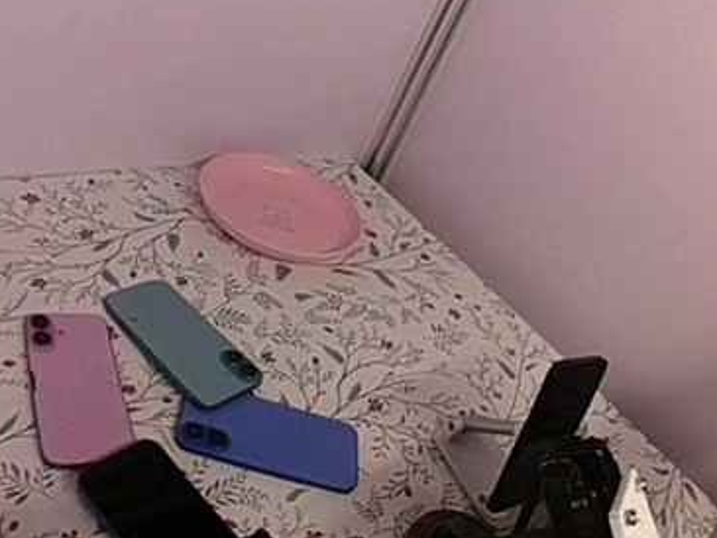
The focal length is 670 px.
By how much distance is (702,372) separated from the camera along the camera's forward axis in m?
0.712

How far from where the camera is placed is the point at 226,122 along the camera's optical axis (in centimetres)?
78.4

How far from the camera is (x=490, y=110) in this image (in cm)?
87.0

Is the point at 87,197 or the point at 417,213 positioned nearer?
the point at 87,197

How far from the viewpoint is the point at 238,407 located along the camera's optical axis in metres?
0.523

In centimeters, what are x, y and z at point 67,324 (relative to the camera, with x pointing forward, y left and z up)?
(51.1, 23.7, -4.6)

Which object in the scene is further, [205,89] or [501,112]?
[501,112]

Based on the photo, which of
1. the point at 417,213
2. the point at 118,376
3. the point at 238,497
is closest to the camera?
the point at 238,497

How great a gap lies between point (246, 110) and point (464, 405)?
43.2cm

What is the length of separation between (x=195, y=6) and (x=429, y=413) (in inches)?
18.52

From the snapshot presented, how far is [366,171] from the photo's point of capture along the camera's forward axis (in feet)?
3.328

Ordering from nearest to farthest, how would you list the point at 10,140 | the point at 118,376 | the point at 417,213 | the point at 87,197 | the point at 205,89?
the point at 118,376
the point at 10,140
the point at 87,197
the point at 205,89
the point at 417,213

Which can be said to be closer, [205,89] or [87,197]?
[87,197]

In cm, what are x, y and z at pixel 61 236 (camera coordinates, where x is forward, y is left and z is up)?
(59.7, 28.3, 3.0)

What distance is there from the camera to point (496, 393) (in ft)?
2.237

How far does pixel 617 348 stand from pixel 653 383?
63 millimetres

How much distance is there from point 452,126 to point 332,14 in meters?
0.242

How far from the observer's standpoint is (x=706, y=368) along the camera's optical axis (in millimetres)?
707

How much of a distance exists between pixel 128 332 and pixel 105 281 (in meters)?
0.067

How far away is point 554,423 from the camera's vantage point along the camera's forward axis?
508mm

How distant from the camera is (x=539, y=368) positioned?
0.751 m

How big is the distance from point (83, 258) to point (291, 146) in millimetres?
375

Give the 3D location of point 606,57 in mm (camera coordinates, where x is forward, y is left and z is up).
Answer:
(743, -297, 254)
